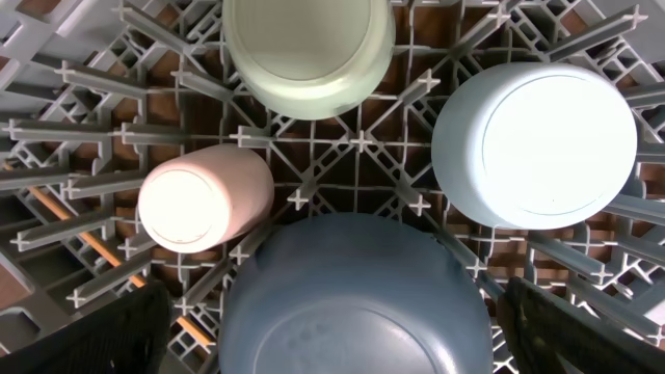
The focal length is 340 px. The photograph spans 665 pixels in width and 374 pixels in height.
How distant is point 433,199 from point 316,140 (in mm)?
111

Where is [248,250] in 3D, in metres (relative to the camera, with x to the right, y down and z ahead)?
(-0.054, 0.044, 0.227)

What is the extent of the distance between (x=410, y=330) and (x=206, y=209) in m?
0.14

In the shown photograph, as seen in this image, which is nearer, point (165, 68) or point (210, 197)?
point (210, 197)

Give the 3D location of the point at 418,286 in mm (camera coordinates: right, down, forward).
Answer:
(53, 60, 200)

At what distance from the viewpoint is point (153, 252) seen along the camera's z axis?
306 millimetres

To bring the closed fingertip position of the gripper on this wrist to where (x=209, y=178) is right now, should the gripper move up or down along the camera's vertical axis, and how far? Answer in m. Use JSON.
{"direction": "up", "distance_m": 0.039}

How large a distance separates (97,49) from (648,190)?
1.564 feet

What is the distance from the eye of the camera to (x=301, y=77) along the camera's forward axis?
7.83 inches

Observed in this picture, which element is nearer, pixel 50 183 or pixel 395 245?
pixel 395 245

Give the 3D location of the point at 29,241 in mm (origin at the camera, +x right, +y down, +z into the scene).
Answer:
(-203, 38, 226)

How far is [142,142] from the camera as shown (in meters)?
0.23

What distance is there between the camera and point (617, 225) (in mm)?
282

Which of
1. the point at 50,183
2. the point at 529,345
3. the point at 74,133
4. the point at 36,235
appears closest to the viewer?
the point at 529,345

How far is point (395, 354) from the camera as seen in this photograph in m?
0.19

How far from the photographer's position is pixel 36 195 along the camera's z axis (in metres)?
0.30

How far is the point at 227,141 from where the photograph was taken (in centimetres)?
28.7

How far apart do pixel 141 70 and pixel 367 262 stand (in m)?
0.25

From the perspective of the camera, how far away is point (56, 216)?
0.997 ft

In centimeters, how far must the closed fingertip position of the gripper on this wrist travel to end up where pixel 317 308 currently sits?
11.1

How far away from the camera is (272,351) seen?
8.12 inches

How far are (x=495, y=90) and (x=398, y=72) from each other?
0.10m

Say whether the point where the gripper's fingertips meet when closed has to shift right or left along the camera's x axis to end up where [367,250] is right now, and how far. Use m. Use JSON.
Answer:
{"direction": "right", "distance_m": 0.024}

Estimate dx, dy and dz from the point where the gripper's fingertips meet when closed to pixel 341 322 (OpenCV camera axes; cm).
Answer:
(0.7, 4.5, 10.2)

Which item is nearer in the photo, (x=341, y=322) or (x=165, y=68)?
(x=341, y=322)

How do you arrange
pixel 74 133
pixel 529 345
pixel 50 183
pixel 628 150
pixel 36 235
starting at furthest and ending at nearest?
pixel 50 183 > pixel 74 133 > pixel 36 235 > pixel 628 150 > pixel 529 345

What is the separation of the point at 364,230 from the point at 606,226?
0.22 m
